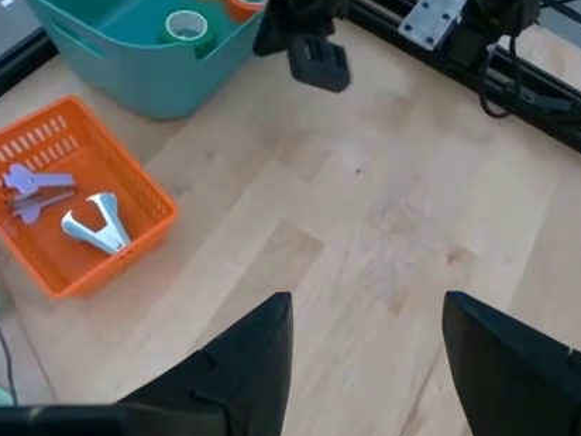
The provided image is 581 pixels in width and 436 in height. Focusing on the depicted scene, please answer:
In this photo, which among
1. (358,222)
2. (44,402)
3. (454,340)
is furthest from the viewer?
(358,222)

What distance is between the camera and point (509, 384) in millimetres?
72

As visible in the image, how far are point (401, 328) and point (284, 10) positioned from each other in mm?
298

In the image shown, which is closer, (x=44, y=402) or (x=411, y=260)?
(x=44, y=402)

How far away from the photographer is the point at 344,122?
1.679ft

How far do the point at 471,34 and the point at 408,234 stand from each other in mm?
257

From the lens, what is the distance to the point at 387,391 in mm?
387

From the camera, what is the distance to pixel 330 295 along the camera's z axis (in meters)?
0.420

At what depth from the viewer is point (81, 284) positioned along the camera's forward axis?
344mm

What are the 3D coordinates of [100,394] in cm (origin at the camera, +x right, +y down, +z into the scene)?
(-14.8, 13.8, 36.4)

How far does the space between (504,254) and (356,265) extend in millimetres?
162

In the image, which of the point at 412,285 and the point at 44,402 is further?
the point at 412,285

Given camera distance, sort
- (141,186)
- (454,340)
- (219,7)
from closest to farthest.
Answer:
(454,340) → (141,186) → (219,7)

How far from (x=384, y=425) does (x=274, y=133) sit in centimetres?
30.5

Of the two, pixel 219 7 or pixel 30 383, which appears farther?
pixel 219 7

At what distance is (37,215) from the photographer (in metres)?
0.417

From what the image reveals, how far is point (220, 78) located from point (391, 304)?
0.938 ft

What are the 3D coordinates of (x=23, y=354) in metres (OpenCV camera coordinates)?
(-0.210, 0.108, 0.370)

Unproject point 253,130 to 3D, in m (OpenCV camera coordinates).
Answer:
(-0.039, -0.093, 0.492)

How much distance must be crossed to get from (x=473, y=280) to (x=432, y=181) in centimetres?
11.6

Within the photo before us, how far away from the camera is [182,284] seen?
0.410 m

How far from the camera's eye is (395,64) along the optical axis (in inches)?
22.10

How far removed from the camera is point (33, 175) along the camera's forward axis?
0.401 m
